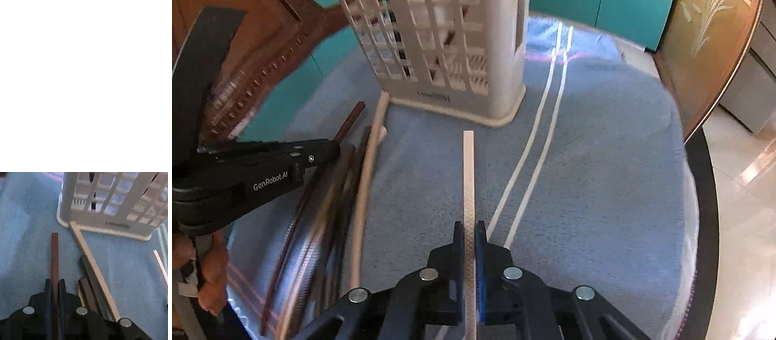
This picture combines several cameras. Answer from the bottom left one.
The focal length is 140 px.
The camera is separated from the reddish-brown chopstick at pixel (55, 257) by 12.7cm.
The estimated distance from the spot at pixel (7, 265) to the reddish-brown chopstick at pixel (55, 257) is 4.4cm.
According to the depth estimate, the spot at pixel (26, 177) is 14.4cm from the camera.
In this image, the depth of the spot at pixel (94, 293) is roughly 12.4cm.
